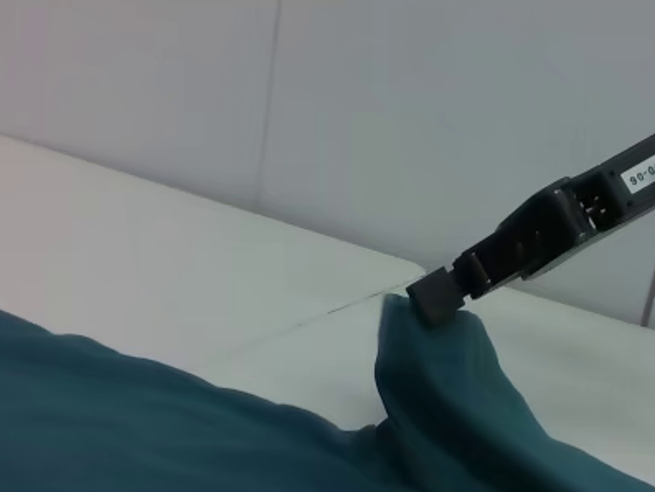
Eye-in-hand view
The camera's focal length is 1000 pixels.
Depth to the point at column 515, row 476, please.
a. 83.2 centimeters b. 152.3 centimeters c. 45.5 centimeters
c
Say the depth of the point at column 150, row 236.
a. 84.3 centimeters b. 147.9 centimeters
a
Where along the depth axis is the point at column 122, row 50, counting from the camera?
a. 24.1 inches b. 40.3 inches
b
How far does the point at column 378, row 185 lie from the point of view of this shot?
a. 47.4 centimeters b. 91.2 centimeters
b
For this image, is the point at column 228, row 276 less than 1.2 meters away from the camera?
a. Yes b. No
a
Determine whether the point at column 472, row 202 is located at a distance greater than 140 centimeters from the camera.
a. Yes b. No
b
